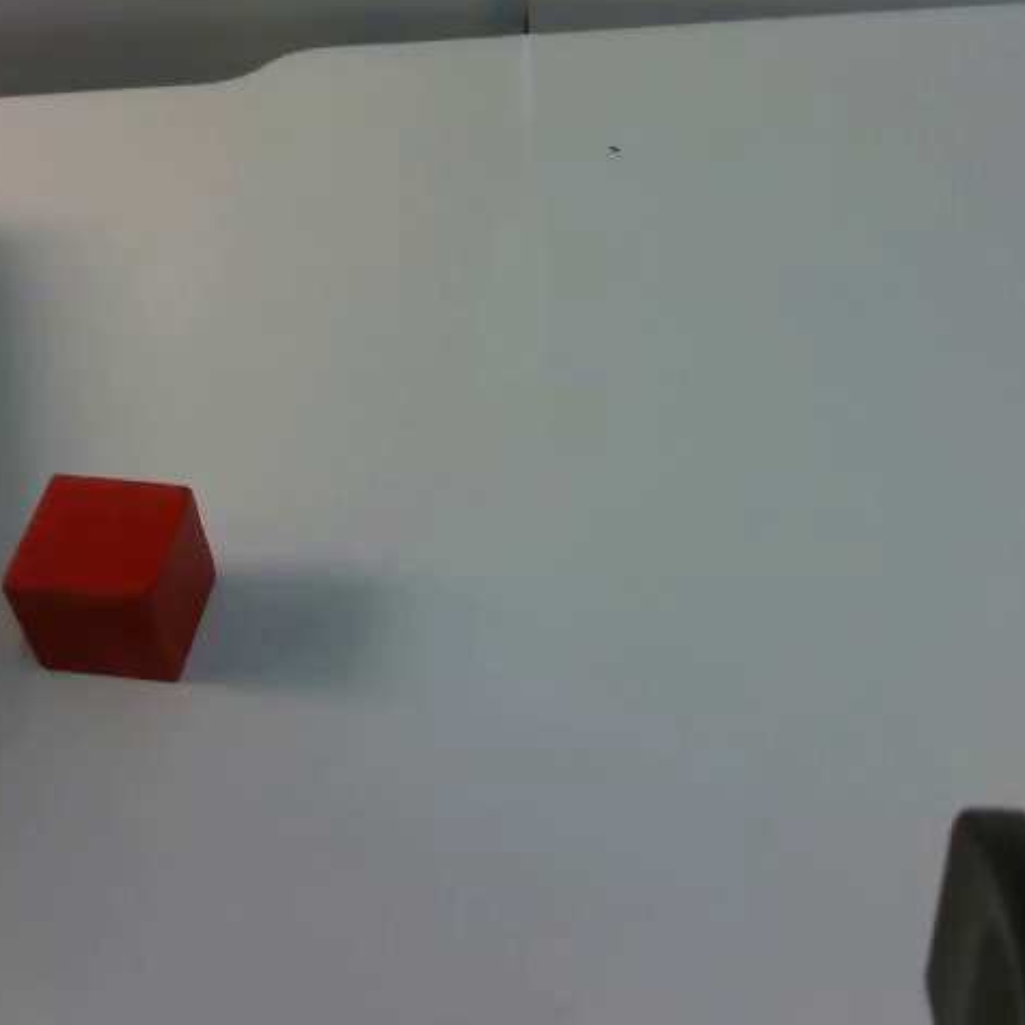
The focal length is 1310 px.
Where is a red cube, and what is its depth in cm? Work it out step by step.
Location: (108, 579)
Opposite edges: (9, 567), (213, 587)
Size in the image = sqrt((213 - 9)^2 + (587 - 567)^2) = 205 px
True size ≈ 7.2 cm
Distance from the camera = focal length * true size / size in the image = 1310 * 7.2 / 205 = 46.0 cm
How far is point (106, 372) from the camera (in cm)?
56.1
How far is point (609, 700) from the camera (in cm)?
44.9
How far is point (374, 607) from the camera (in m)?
0.48
